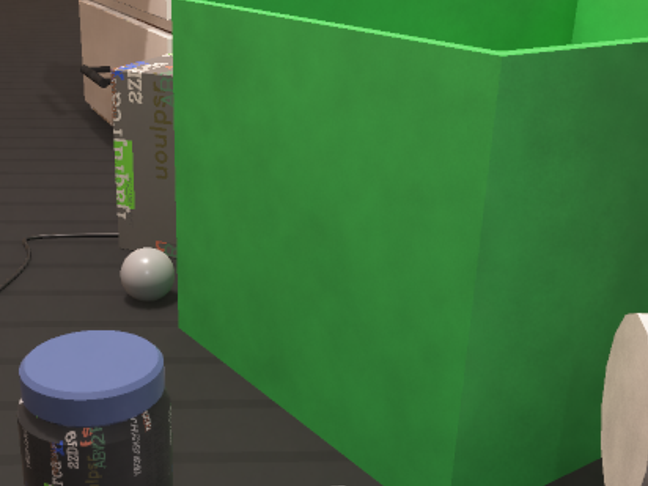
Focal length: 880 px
Tell which is farther away: the ball near (147, 274) or the jar near (95, 467). Format: JSON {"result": "ball"}
What's the camera depth reading for the point at (90, 93) (metres)? Format: JSON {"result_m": 1.207}
the depth at the point at (359, 436) (metres)? Format: JSON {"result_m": 0.453}
